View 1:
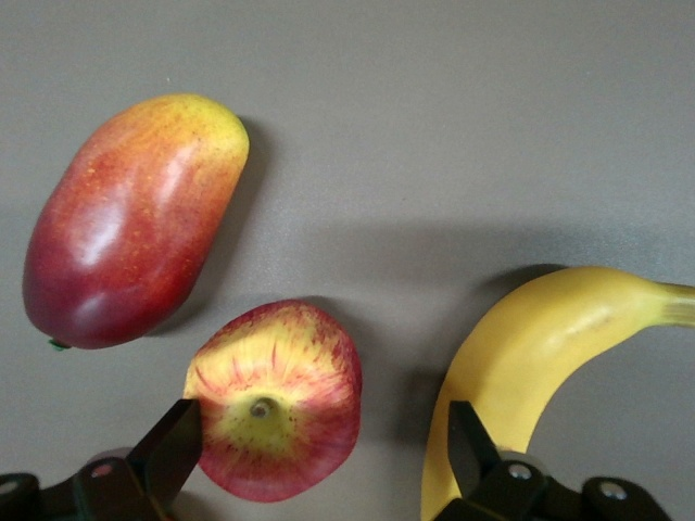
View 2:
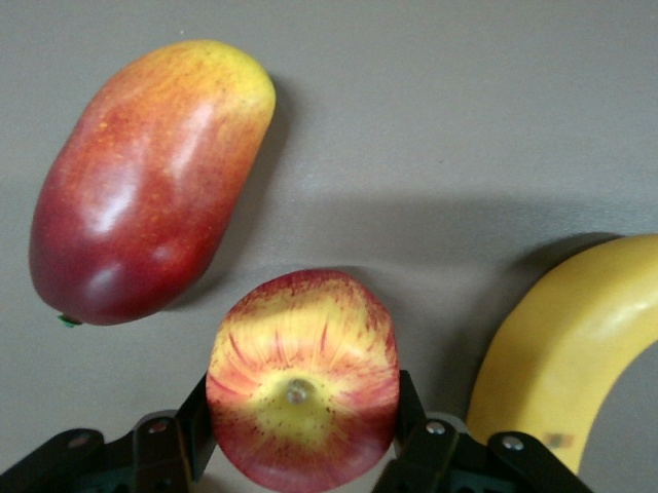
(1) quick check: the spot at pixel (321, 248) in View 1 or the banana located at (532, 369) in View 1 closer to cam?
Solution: The nearer one is the banana located at (532, 369) in View 1.
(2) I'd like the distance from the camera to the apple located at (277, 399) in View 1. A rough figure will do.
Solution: Roughly 15 cm from the viewpoint.
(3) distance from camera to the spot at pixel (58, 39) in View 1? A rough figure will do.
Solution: 21 cm, roughly.
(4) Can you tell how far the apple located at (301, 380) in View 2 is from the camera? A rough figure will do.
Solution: The depth is 12 cm.
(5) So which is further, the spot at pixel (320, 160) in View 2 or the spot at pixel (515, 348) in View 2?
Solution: Looks like the spot at pixel (320, 160) in View 2.
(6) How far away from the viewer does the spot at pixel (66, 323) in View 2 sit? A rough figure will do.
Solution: It's 15 cm away.
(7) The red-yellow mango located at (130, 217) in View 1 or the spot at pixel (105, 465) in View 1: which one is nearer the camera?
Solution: The spot at pixel (105, 465) in View 1.
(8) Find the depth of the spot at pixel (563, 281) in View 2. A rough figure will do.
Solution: It's about 15 cm away.
